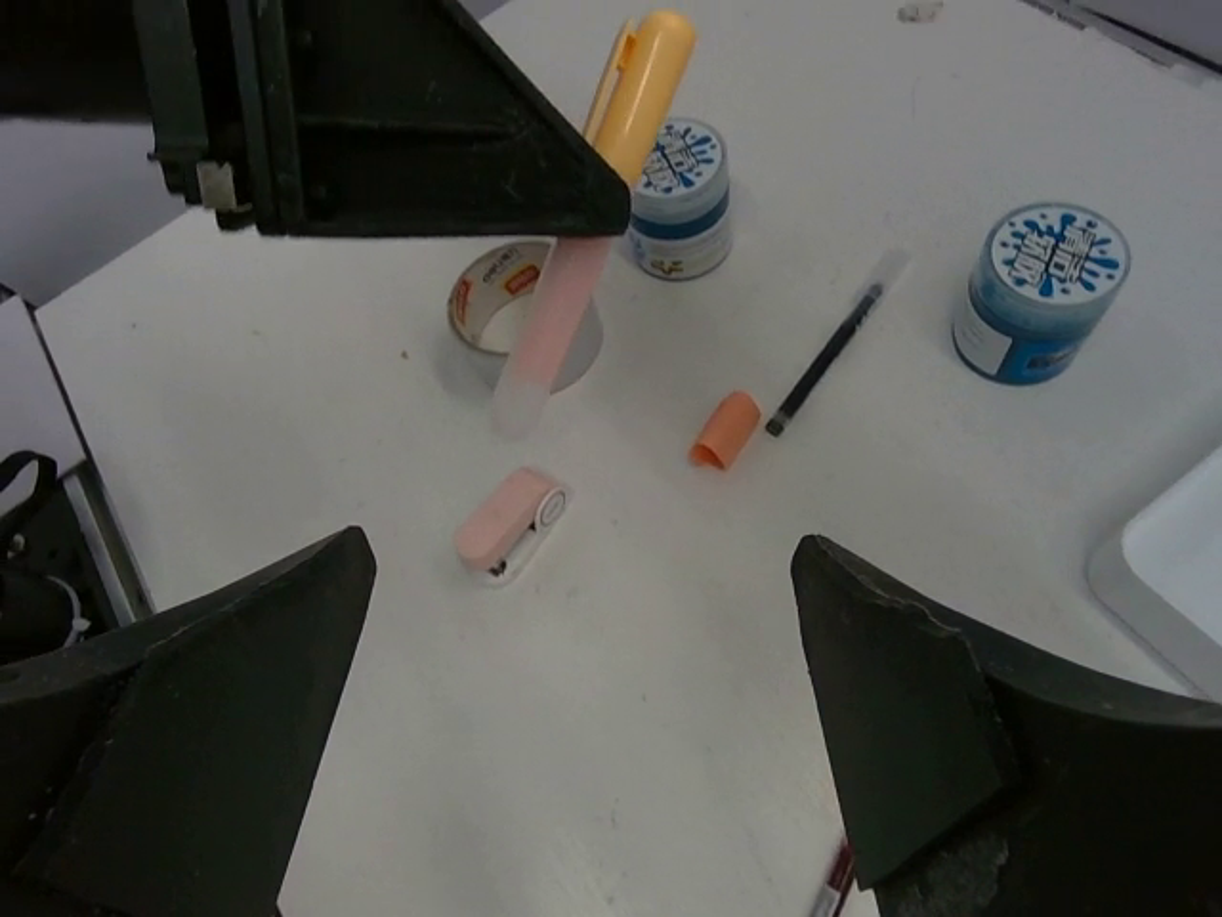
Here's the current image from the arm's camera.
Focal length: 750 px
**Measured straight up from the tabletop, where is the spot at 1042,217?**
7.0 centimetres

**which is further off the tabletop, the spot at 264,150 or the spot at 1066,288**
the spot at 264,150

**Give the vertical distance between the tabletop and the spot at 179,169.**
28.7 centimetres

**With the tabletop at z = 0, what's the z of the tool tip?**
23.9 centimetres

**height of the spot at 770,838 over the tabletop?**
0.0 centimetres

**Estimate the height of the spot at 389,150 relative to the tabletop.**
26.7 centimetres

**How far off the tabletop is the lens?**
37.8 centimetres

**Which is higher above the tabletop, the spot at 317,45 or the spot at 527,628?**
the spot at 317,45

